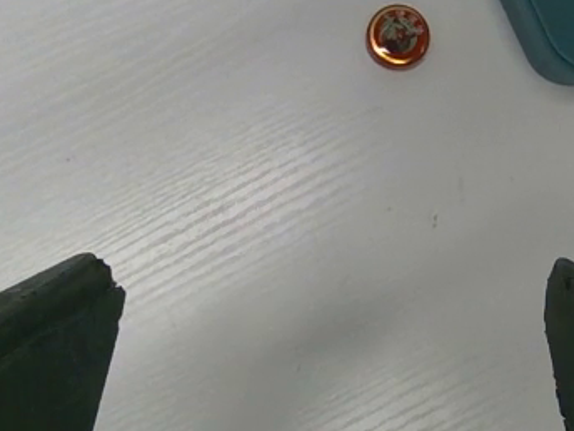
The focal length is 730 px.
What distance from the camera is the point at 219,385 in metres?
0.283

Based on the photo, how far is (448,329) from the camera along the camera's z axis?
0.285 m

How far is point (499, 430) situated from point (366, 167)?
116mm

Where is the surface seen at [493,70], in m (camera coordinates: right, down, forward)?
(0.086, -0.060, 0.294)

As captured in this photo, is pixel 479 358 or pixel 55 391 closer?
pixel 55 391

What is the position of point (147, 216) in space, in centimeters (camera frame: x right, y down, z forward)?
(-5.4, 0.0, 28.8)

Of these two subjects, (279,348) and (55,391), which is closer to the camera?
(55,391)

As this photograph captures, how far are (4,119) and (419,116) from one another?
6.46 inches

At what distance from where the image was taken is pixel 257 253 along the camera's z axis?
0.942 feet

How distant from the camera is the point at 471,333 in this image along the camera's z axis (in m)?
0.285

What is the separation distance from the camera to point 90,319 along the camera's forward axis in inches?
5.46

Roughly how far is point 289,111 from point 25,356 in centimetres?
19.4

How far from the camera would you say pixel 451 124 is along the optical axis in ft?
0.958

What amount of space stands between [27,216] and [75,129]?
38 millimetres

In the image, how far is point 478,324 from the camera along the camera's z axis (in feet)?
0.937

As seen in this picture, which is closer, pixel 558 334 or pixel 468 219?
pixel 558 334

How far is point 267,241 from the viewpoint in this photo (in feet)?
0.944

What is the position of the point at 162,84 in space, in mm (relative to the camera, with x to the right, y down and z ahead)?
(-49, -52, 292)

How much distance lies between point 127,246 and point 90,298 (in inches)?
5.93

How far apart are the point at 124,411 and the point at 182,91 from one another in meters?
0.125

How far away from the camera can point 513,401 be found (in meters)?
0.284
